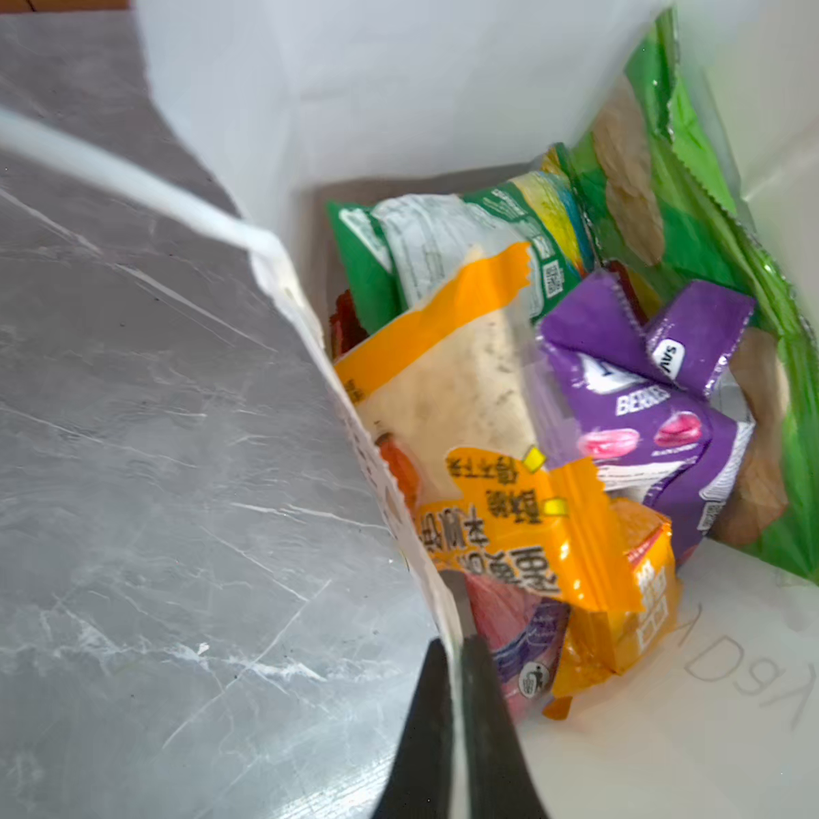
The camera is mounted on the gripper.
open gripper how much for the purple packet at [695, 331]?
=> 2.6 cm.
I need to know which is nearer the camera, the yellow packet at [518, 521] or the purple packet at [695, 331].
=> The yellow packet.
